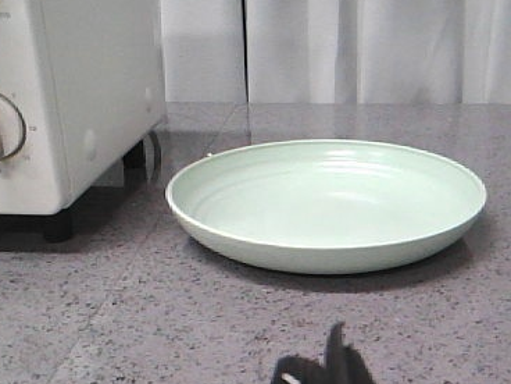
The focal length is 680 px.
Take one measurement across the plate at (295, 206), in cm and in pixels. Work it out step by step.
True size ≈ 18.7 cm
Edges: (171, 207), (482, 207)
Size in the image = 482 − 171 = 311 px
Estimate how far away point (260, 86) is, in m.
0.763
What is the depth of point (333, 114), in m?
0.718
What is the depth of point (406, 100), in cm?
75.7
